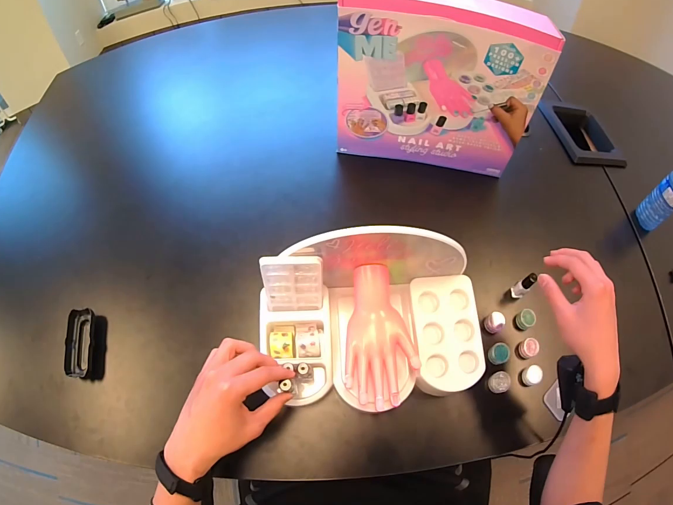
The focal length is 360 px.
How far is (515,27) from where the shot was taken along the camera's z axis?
0.359 metres

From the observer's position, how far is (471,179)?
24.83 inches

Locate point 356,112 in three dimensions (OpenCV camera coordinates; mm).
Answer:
(33, -222, 543)

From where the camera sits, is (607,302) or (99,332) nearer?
(607,302)

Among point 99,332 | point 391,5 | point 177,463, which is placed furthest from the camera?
point 99,332

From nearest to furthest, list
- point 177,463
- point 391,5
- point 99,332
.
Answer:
point 177,463
point 391,5
point 99,332

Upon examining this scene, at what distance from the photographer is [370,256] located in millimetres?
449

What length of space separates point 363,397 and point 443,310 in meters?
0.158

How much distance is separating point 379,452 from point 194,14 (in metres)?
2.626

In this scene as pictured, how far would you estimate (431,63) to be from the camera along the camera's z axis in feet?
1.434

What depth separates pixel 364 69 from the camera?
1.530 feet

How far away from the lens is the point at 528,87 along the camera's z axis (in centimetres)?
43.6

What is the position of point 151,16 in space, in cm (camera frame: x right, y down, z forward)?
(-125.4, -166.5, 185.6)

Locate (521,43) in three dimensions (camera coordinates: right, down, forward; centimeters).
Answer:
(25.0, -28.1, 37.5)

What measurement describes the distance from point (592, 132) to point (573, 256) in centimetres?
64.8

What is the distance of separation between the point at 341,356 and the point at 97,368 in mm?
374

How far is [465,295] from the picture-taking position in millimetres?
463

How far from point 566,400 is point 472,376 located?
5.28 inches

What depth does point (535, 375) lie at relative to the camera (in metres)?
0.443

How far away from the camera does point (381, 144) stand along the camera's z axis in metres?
0.599

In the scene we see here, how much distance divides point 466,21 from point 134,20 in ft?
8.403

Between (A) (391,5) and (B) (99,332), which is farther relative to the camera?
(B) (99,332)
